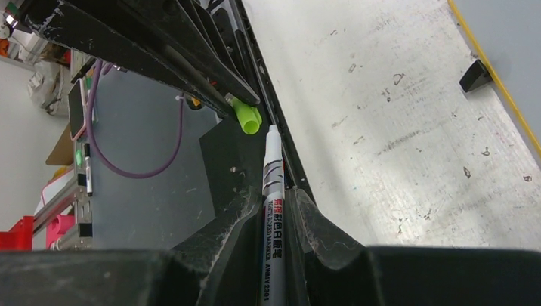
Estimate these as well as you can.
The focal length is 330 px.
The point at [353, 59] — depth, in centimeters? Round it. Roughly 39 centimeters from the viewpoint.
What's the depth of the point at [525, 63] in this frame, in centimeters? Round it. Looks like 23 centimeters.
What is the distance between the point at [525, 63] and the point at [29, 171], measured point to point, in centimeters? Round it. Approximately 272 centimeters.
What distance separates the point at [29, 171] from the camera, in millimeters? It's 2244 millimeters away.
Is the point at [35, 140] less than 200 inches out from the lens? yep
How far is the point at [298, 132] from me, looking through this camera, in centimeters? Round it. It's 42 centimeters away.
